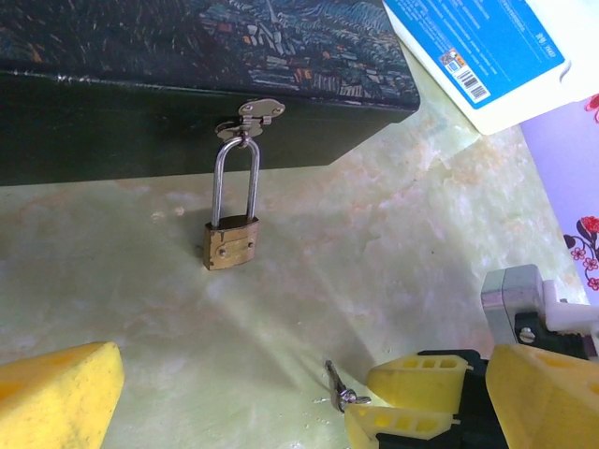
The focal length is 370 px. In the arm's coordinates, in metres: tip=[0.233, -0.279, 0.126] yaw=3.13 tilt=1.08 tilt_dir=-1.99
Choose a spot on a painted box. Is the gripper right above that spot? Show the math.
Painted box: at (140, 56)
Spot straight below the gripper: (166, 361)
Error right in the image ≈ -0.052 m
Error up in the image ≈ 0.090 m
Image right, in the arm's axes = (cos(yaw), sin(yaw)) = (cos(3.13), sin(3.13)) = (-1.000, 0.012)
Image up, in the arm's axes = (-sin(yaw), cos(yaw)) = (-0.012, -1.000)
Move = error right × image right + error up × image up = -0.052 × (-1.000, 0.012) + 0.090 × (-0.012, -1.000) = (0.051, -0.091) m
Target = tip + move = (0.233, -0.279) + (0.051, -0.091) = (0.284, -0.370) m
Distance to move = √(0.051² + (-0.091)²) = 0.104 m
Lined up (within 0.02 m)? 0.104 ≥ 0.02, so no
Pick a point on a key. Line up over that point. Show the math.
Key: at (335, 383)
Spot straight below the gripper: (166, 361)
Error right in the image ≈ 0.107 m
Error up in the image ≈ -0.007 m
Image right, in the arm's axes = (cos(yaw), sin(yaw)) = (cos(3.13), sin(3.13)) = (-1.000, 0.012)
Image up, in the arm's axes = (-sin(yaw), cos(yaw)) = (-0.012, -1.000)
Move = error right × image right + error up × image up = 0.107 × (-1.000, 0.012) + (-0.007) × (-0.012, -1.000) = (-0.107, 0.008) m
Target = tip + move = (0.233, -0.279) + (-0.107, 0.008) = (0.126, -0.271) m
Distance to move = √((-0.107)² + 0.008²) = 0.107 m
Lined up already (within 0.02 m)? 0.107 ≥ 0.02, so no
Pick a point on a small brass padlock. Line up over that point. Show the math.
Small brass padlock: at (231, 243)
Spot straight below the gripper: (166, 361)
Error right in the image ≈ 0.018 m
Error up in the image ≈ 0.060 m
Image right, in the arm's axes = (cos(yaw), sin(yaw)) = (cos(3.13), sin(3.13)) = (-1.000, 0.012)
Image up, in the arm's axes = (-sin(yaw), cos(yaw)) = (-0.012, -1.000)
Move = error right × image right + error up × image up = 0.018 × (-1.000, 0.012) + 0.060 × (-0.012, -1.000) = (-0.019, -0.060) m
Target = tip + move = (0.233, -0.279) + (-0.019, -0.060) = (0.214, -0.339) m
Distance to move = √((-0.019)² + (-0.060)²) = 0.063 m
Lined up already (within 0.02 m)? 0.063 ≥ 0.02, so no
